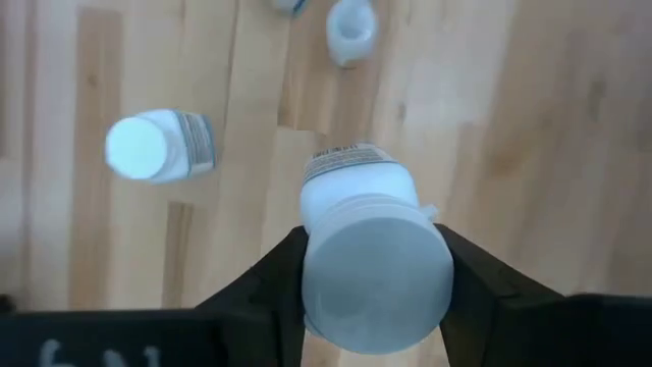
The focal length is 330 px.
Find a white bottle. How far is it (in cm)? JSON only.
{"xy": [159, 149], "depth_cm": 20.4}
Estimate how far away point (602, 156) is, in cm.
27.7
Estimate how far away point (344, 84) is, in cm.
27.4
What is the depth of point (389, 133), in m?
0.280
